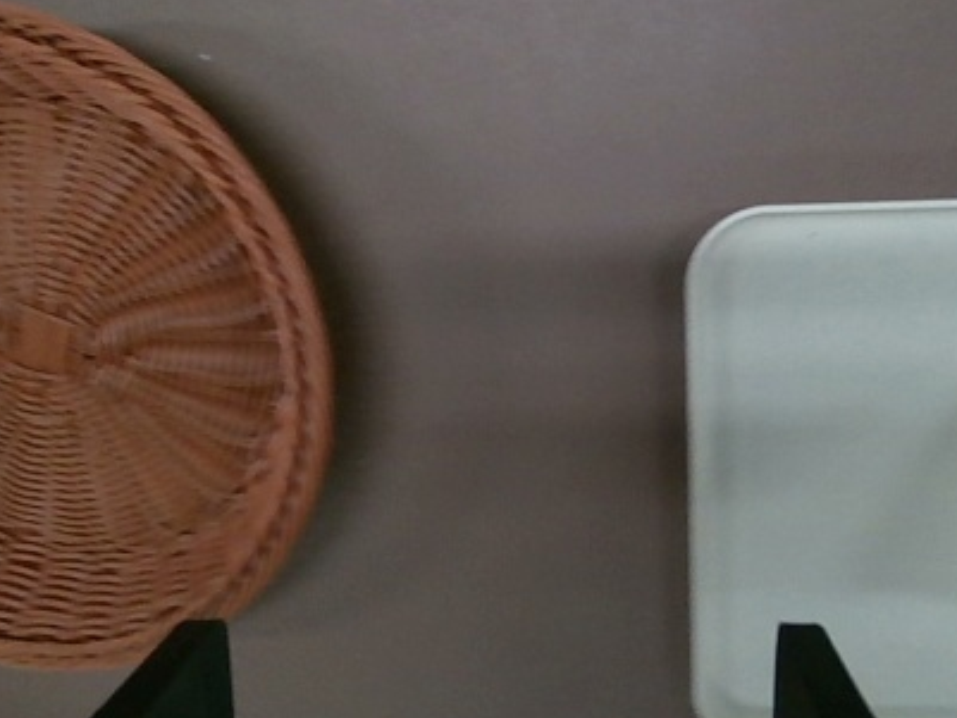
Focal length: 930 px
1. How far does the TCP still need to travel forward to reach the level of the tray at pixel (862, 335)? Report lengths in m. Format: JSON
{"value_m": 0.247}
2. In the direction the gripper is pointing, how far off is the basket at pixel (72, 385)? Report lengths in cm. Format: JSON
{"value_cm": 27.1}
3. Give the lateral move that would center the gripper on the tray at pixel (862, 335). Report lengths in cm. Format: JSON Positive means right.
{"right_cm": 13.8}
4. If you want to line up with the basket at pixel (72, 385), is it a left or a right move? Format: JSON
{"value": "left"}
